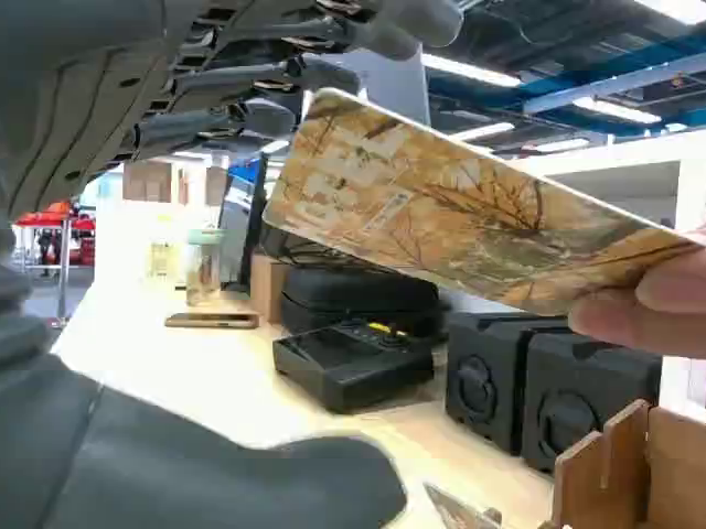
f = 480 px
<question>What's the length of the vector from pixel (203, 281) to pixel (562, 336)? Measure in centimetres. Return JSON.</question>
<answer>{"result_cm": 80.3}</answer>
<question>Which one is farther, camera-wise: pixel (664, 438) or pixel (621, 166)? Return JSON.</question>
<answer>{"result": "pixel (621, 166)"}</answer>
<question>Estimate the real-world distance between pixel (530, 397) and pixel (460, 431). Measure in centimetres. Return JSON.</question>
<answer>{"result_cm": 9.1}</answer>
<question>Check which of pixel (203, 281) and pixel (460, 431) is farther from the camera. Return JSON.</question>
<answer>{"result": "pixel (203, 281)"}</answer>
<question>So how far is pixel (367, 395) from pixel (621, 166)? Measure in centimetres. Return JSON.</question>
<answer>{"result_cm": 29.4}</answer>
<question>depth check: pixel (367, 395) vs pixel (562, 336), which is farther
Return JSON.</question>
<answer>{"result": "pixel (367, 395)"}</answer>
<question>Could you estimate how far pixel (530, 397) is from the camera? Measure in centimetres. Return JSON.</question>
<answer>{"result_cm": 34.8}</answer>
